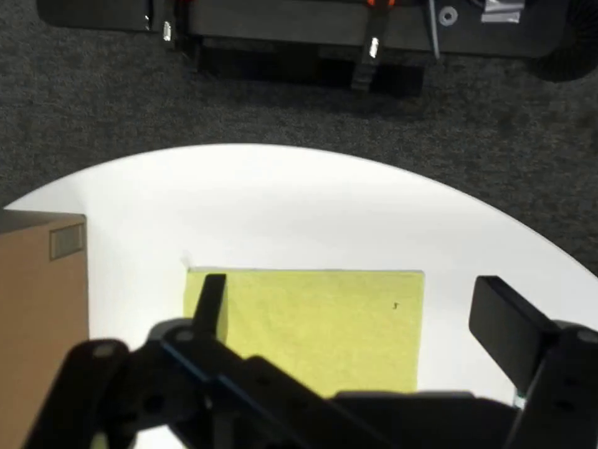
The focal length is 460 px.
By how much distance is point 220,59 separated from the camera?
1.335m

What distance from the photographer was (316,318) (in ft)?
2.011

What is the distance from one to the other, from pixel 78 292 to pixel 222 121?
86.4cm

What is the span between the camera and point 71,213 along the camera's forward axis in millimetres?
613

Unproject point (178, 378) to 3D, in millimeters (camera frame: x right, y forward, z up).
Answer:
(-29, 108, -37)

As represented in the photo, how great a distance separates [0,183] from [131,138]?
0.467 metres

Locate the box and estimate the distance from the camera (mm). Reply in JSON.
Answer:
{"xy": [1, 325], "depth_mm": 465}

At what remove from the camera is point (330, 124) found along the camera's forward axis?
1.368 metres

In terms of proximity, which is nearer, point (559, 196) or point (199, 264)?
point (199, 264)

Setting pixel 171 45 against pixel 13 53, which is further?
pixel 13 53

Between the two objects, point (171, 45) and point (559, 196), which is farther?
point (559, 196)

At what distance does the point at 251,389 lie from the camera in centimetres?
8.7

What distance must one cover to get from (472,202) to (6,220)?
574 millimetres

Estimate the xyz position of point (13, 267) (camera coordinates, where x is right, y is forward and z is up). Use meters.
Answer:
(-0.313, 0.479, -0.047)

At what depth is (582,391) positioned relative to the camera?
9.3cm

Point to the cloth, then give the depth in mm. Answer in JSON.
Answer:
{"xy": [324, 337], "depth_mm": 616}

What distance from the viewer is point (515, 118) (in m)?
1.343

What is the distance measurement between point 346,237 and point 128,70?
3.486 ft

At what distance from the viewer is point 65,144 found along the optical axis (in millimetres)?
1392
